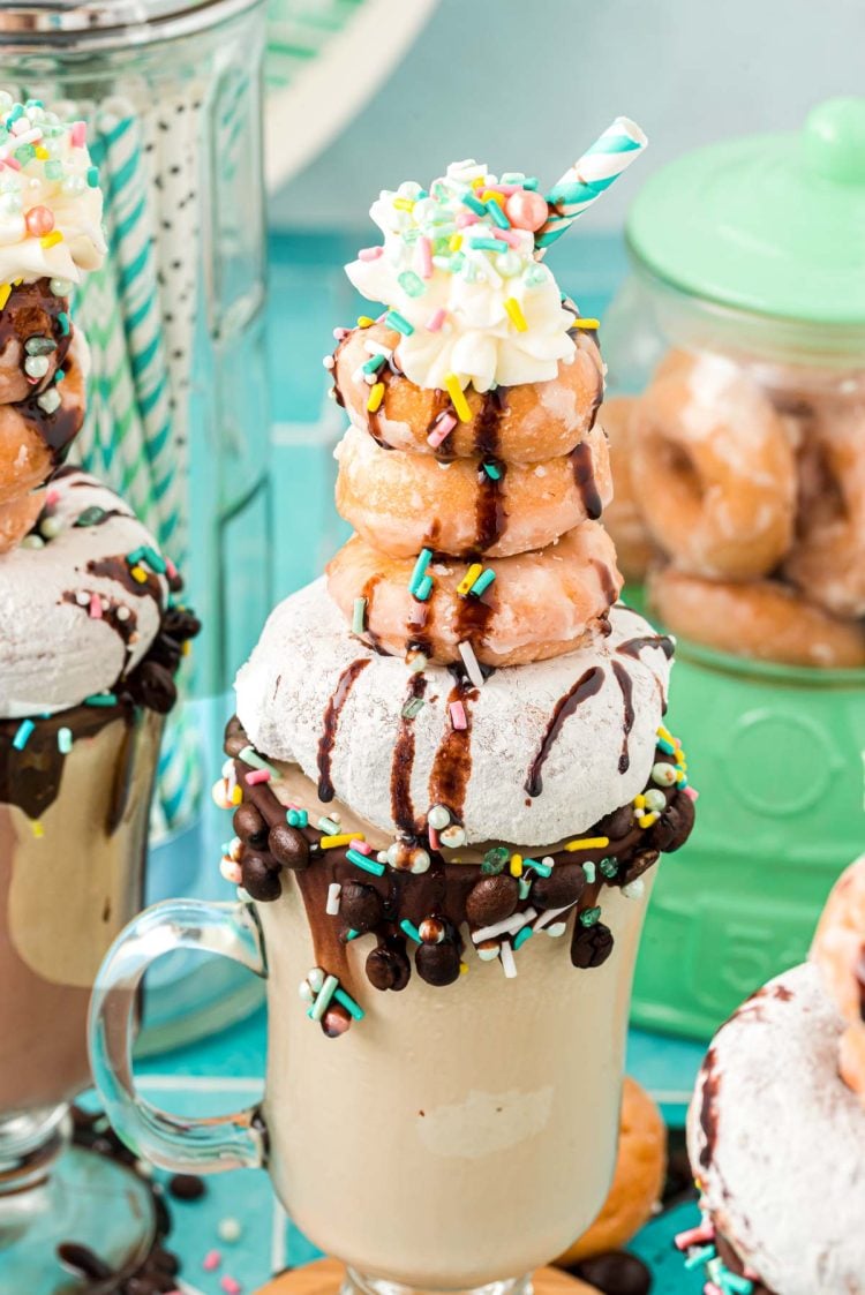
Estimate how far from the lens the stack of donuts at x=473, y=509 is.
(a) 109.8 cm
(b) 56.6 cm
b
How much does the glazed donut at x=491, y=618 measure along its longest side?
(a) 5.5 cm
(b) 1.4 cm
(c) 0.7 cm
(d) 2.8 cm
a
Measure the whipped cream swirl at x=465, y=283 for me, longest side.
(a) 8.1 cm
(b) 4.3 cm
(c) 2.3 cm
b
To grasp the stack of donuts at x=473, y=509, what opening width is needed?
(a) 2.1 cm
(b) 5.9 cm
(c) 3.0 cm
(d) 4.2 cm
b
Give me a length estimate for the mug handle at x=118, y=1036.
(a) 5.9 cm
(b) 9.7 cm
a
